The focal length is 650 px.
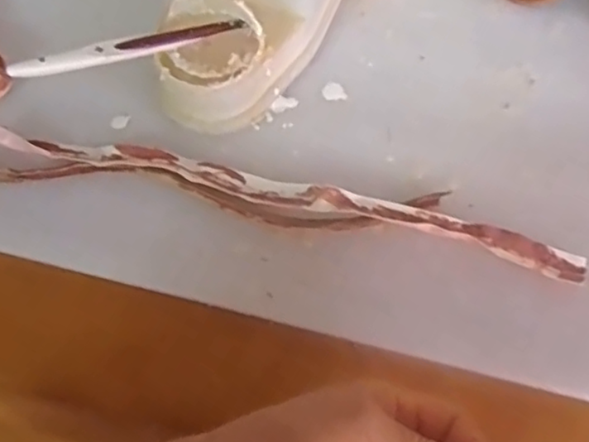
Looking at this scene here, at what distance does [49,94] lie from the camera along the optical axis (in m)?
0.44

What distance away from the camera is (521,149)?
0.41m

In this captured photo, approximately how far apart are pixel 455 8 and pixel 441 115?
9.0cm

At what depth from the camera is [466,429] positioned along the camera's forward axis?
28.8 cm

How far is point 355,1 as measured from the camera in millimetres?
468

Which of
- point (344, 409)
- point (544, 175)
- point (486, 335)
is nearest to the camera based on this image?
point (344, 409)

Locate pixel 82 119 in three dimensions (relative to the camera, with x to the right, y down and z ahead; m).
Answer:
(-0.142, -0.068, 0.431)

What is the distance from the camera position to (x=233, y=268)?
385 mm

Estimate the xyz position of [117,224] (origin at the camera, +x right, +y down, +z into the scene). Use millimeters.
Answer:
(-108, 2, 394)

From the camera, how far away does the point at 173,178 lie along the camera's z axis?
1.328 feet

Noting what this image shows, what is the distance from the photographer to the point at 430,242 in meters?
0.38

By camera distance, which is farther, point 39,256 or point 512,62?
point 512,62

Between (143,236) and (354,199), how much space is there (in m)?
0.13

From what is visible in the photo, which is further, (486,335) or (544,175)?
(544,175)

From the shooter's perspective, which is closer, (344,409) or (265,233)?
(344,409)

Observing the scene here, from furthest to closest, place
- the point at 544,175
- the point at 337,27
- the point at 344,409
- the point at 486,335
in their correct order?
1. the point at 337,27
2. the point at 544,175
3. the point at 486,335
4. the point at 344,409

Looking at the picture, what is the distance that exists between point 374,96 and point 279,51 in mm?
71

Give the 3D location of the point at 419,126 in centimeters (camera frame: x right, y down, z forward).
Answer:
(8.1, -6.1, 42.6)

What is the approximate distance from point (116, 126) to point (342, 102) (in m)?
0.15

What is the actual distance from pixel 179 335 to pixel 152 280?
3.7cm

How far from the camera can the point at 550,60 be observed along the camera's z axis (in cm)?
43.9

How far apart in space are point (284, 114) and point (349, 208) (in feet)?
0.27

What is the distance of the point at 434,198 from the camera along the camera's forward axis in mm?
401
